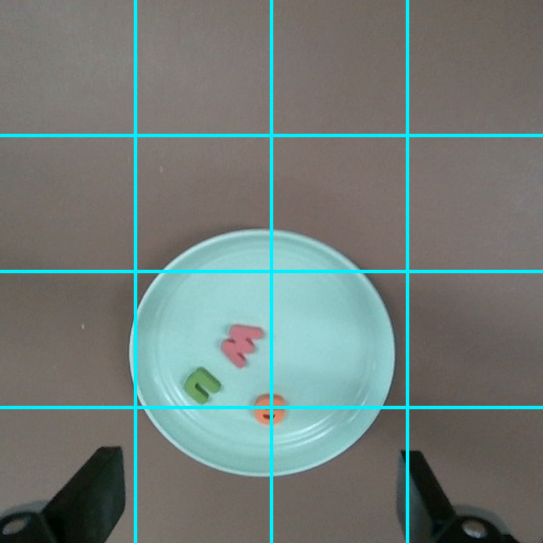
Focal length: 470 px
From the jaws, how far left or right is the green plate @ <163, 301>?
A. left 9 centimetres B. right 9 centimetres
A
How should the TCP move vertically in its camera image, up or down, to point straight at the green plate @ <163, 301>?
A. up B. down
A
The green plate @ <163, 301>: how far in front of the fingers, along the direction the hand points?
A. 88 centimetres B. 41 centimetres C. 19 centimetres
C
